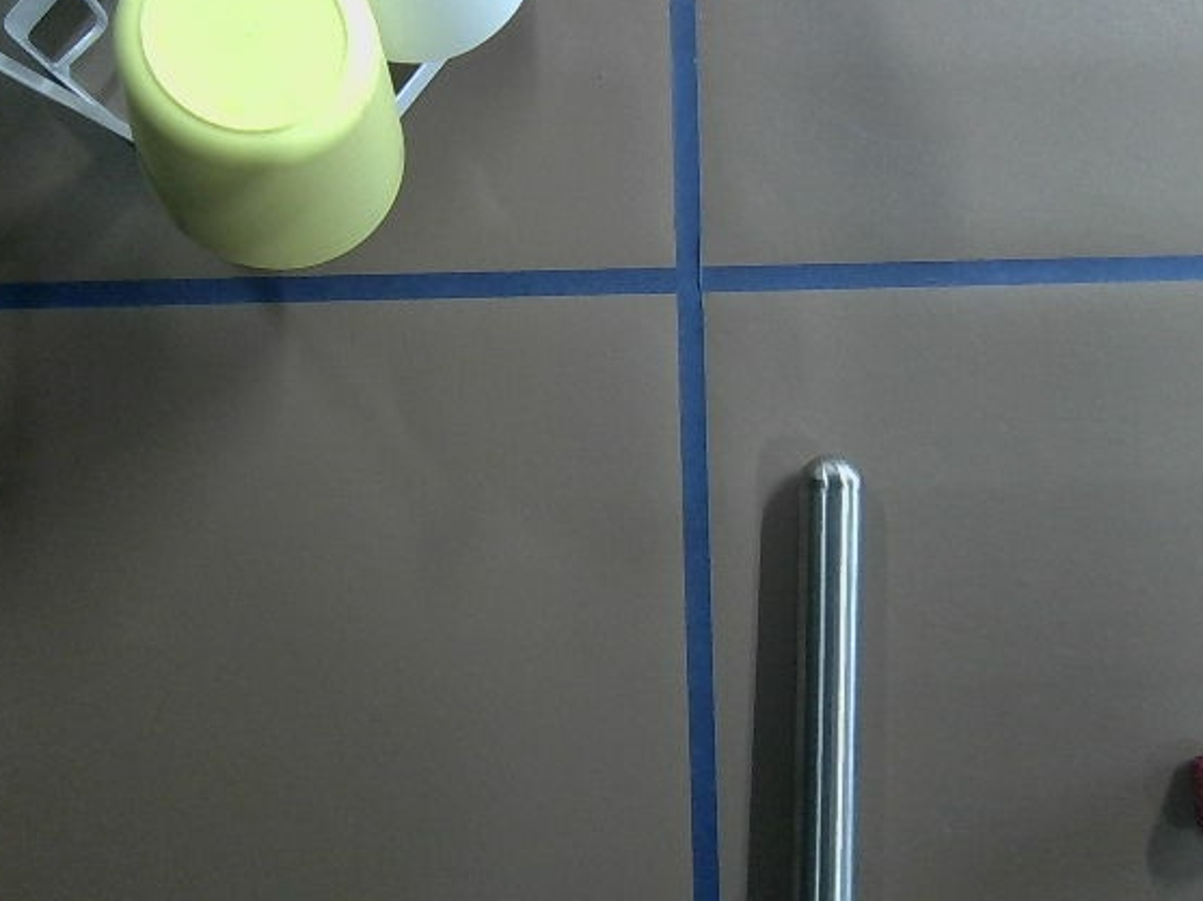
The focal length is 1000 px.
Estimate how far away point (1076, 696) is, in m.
0.38
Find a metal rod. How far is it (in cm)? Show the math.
Location: (832, 480)
Edges: (804, 679), (856, 679)
Size in the image = 856 − 804 = 52 px
Real size ≈ 1.9 cm
Depth = focal length × real size ÷ size in the image = 1000 × 1.9 ÷ 52 = 36.5 cm
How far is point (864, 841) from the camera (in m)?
0.38
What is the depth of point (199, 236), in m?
0.28
